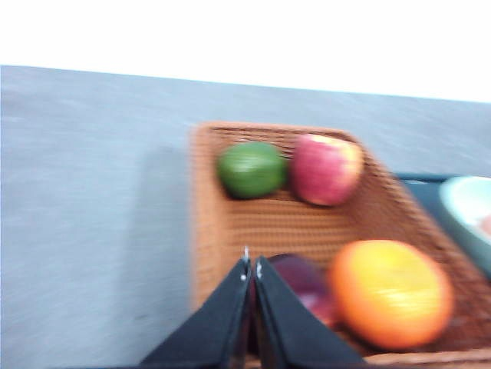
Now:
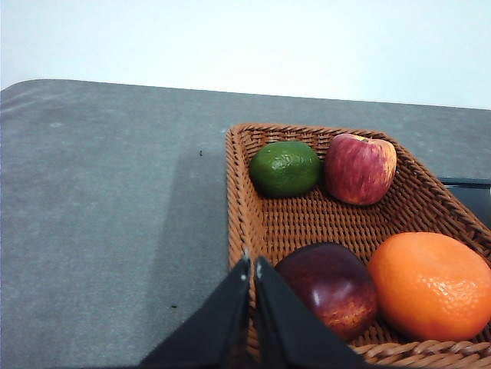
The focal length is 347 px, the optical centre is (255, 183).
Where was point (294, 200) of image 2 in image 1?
[261, 200]
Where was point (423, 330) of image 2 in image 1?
[378, 337]
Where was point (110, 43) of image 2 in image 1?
[68, 26]
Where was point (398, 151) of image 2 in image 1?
[362, 151]
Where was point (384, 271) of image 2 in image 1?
[345, 281]
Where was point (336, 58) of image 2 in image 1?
[305, 46]
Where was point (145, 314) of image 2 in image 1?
[112, 327]
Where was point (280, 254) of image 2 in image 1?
hidden
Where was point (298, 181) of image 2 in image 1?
[266, 184]
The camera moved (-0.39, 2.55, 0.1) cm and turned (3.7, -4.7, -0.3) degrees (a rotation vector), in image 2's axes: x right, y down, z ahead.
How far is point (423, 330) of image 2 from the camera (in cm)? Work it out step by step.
Match in image 1: (378, 337)
Lens distortion: small
With the camera's turn undone = (378, 337) rotated by (-3.7, 4.7, 0.3) degrees = (415, 371)
Shift in y = 371 - 330 = 41 px
Pixels from centre = 371 - 183 = 188 px
Depth = (focal length · move down - pixels from centre · move ahead) / shift = (347 · 2.55 - 188 · 0.1) / 41 = (884.85 - 18.8) / 41 = 866.05 / 41 = 21.1 cm
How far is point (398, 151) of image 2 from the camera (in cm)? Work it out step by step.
Match in image 1: (362, 151)
Lens distortion: small
With the camera's turn undone = (362, 151) rotated by (-3.7, 4.7, 0.3) degrees = (394, 174)
Shift in y = 174 - 151 = 23 px
Pixels from centre = 174 - 183 = -9 px
Depth = (focal length · move down - pixels from centre · move ahead) / shift = (347 · 2.55 - (-9) · 0.1) / 23 = (884.85 - (-0.9)) / 23 = 885.75 / 23 = 38.5 cm
